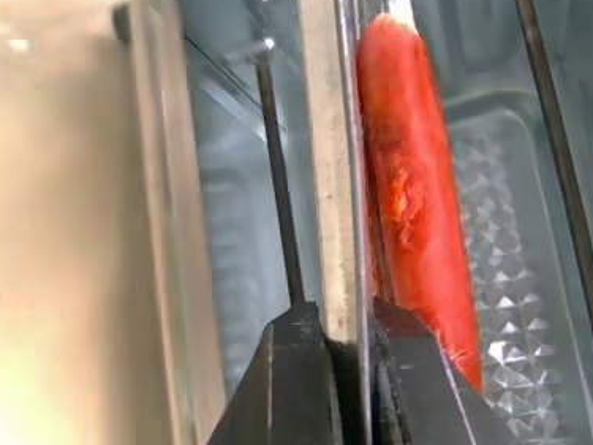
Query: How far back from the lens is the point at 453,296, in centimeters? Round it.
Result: 10 centimeters.
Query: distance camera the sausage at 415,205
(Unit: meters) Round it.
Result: 0.10 meters.
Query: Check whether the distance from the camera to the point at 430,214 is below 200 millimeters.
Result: Yes.
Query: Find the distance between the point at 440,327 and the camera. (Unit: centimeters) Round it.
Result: 10 centimeters.
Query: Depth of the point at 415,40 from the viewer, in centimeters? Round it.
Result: 11 centimeters.
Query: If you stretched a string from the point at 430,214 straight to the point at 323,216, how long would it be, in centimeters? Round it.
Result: 3 centimeters.
